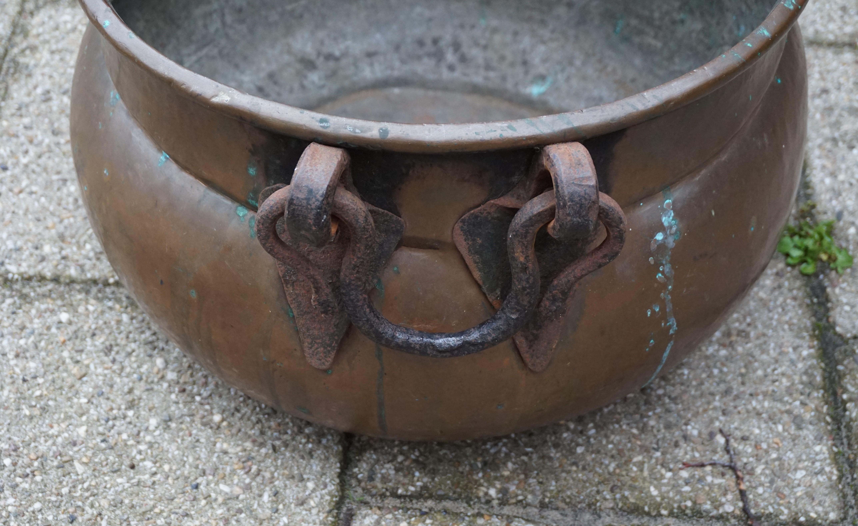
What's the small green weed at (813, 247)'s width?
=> Best guess: 5.0cm.
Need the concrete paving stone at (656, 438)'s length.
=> Around 27.9cm long.
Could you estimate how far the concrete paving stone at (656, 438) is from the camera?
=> Roughly 73.3cm.
